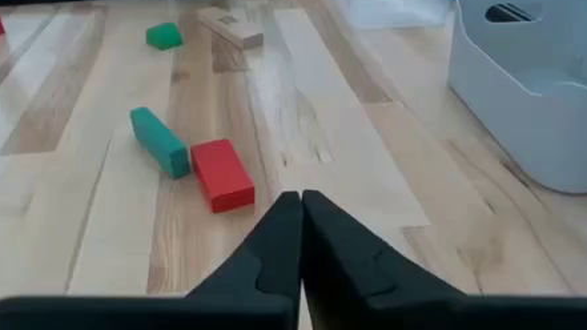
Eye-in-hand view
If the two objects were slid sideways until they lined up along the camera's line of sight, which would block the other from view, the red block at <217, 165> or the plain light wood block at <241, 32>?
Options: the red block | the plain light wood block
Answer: the red block
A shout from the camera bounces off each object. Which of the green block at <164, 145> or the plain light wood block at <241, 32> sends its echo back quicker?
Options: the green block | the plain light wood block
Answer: the green block
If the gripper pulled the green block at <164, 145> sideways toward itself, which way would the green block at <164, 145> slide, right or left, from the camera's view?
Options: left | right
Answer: right
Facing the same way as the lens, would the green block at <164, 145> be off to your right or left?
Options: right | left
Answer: left
